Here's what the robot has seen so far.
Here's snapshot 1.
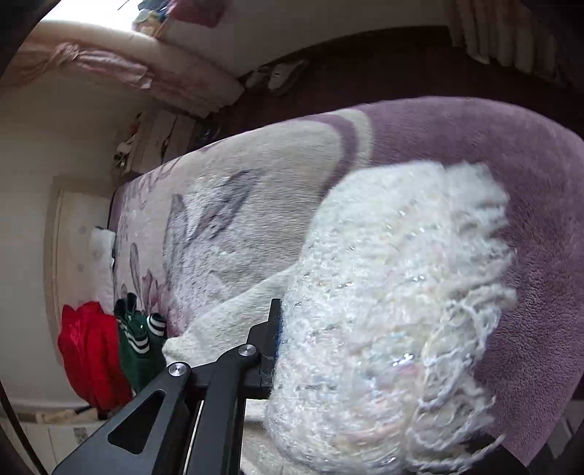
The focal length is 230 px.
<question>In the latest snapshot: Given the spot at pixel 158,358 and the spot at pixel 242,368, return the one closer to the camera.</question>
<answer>The spot at pixel 242,368</answer>
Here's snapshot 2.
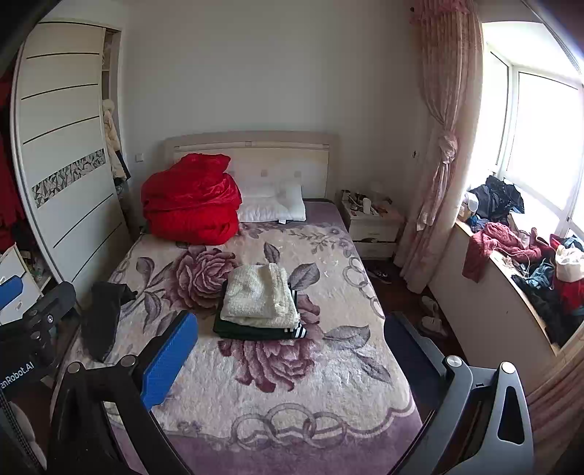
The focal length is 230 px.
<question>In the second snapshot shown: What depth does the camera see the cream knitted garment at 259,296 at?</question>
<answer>About 79.1 cm</answer>
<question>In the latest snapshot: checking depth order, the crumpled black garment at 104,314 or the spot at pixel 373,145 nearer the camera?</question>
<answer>The crumpled black garment at 104,314</answer>
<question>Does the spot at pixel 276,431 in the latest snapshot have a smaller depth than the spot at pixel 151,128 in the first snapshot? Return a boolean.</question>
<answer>True</answer>
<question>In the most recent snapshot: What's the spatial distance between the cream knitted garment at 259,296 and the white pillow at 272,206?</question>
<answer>About 88.1 cm</answer>
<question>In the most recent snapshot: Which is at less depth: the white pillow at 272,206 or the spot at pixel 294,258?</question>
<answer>The spot at pixel 294,258</answer>
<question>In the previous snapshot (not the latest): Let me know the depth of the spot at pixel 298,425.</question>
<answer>About 6.4 cm</answer>
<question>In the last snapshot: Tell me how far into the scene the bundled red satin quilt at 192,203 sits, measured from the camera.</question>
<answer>About 115.9 cm</answer>
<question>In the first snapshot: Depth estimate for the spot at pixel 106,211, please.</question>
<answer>About 115.6 cm</answer>
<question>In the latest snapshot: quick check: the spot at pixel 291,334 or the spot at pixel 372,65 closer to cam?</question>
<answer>The spot at pixel 291,334</answer>
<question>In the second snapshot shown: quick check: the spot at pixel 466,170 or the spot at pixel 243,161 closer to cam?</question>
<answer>The spot at pixel 466,170</answer>
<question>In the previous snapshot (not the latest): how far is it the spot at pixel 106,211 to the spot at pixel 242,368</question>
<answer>About 164.7 cm</answer>
